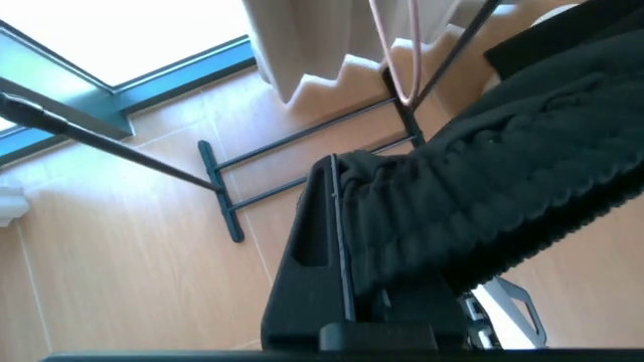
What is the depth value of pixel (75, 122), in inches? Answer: 41.0
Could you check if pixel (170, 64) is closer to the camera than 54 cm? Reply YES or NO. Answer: NO
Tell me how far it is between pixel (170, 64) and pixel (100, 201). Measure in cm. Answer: 58.0
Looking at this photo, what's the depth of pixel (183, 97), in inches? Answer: 50.3
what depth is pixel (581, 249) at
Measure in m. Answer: 1.138
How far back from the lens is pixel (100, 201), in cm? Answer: 122.4
